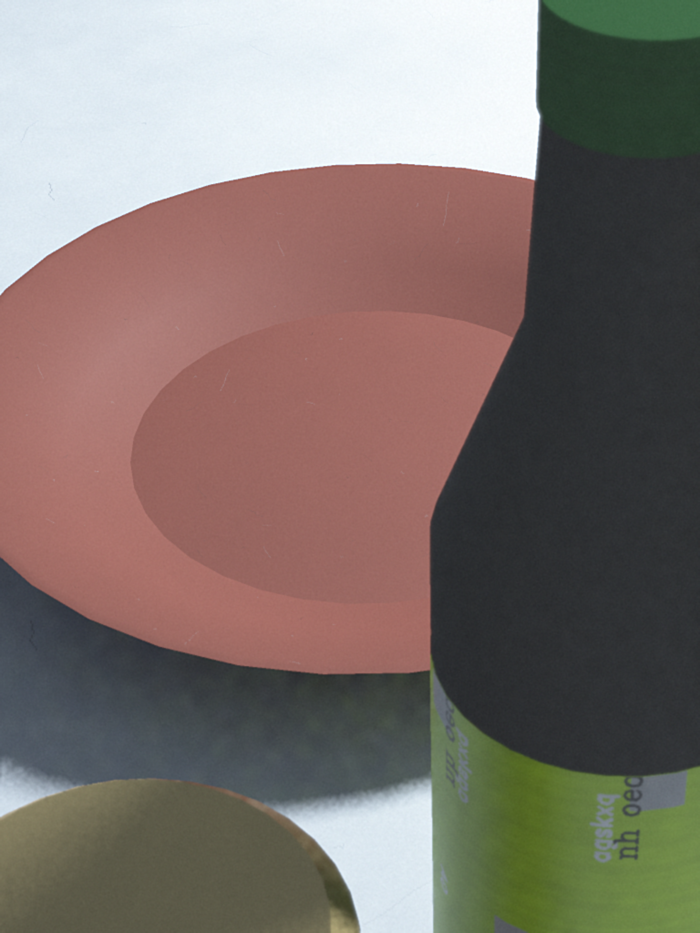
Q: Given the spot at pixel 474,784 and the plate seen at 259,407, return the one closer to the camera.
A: The spot at pixel 474,784.
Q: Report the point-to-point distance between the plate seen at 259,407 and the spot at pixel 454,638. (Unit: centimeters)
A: About 26.6 cm.
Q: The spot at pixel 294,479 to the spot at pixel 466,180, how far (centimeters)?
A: About 12.5 cm.
